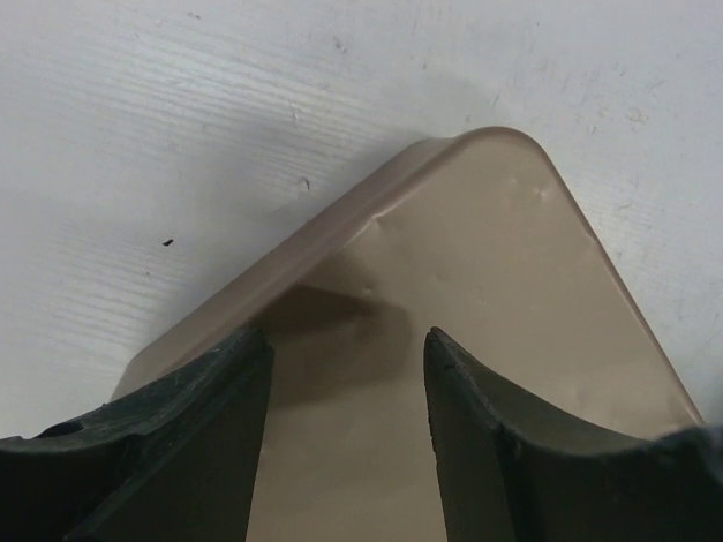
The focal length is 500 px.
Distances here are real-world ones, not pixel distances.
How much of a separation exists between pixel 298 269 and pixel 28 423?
0.142 metres

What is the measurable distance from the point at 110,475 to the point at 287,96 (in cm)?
16.7

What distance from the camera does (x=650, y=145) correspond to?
23.9cm

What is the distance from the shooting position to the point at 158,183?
19.2 cm

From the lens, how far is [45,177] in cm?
18.3

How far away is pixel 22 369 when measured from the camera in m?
0.196

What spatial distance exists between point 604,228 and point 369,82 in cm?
13.5

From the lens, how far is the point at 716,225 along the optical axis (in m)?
0.259

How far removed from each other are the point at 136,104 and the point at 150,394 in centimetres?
13.4

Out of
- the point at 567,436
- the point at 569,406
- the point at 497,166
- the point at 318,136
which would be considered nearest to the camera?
the point at 567,436

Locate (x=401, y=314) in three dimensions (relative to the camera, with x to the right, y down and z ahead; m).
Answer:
(0.013, 0.014, 0.160)

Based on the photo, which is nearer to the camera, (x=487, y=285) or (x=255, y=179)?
(x=487, y=285)

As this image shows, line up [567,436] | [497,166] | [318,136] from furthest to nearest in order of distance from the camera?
[318,136] > [497,166] > [567,436]

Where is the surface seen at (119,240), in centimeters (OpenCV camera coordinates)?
(-9.5, -1.2, 19.4)

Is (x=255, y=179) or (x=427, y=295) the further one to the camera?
(x=255, y=179)

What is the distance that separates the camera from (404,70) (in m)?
0.205

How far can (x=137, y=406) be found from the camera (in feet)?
0.281

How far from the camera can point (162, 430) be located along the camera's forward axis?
73 millimetres

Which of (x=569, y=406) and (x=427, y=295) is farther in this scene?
(x=569, y=406)

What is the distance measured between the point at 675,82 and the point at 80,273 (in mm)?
276

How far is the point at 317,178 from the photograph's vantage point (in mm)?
206

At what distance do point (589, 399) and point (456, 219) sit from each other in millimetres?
88

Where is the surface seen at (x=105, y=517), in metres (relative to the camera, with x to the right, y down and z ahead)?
(-0.030, 0.029, 0.057)
